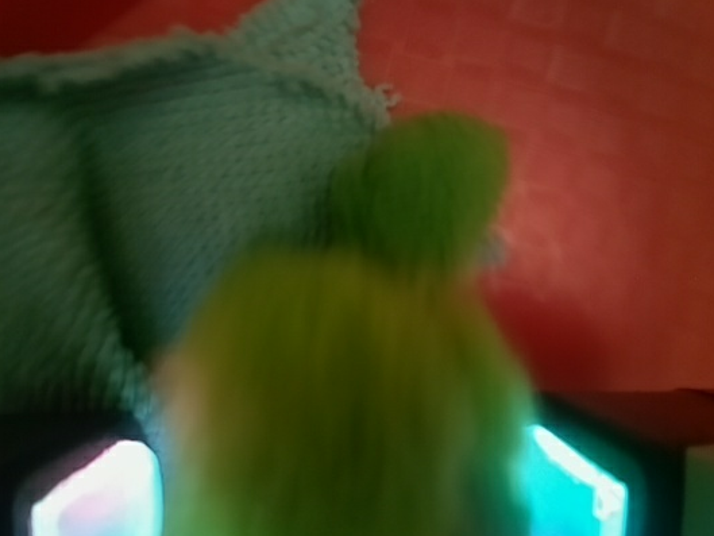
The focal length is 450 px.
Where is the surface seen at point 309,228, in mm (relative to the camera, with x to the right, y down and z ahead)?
(-6, -5, 62)

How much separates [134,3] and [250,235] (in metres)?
0.04

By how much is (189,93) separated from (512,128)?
53mm

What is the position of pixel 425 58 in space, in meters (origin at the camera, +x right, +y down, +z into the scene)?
(0.012, -0.035, 0.075)

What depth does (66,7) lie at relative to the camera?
0.06m

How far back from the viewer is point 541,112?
78 millimetres

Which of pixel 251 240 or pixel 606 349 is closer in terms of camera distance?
pixel 251 240

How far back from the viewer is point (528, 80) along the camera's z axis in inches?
3.03

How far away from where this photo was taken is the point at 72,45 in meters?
0.07

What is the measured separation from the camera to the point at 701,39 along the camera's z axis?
7.9cm

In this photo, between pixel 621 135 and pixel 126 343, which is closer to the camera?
pixel 126 343

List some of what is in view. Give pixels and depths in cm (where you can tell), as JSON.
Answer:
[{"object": "green animal", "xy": [346, 407]}, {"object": "cloth", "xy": [104, 219], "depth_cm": 5.8}]

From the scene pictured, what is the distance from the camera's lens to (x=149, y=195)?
0.06 meters

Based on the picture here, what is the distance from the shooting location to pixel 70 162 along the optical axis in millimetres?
56

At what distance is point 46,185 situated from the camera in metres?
0.06

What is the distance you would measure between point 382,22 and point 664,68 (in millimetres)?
51

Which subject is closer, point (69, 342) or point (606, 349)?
point (69, 342)
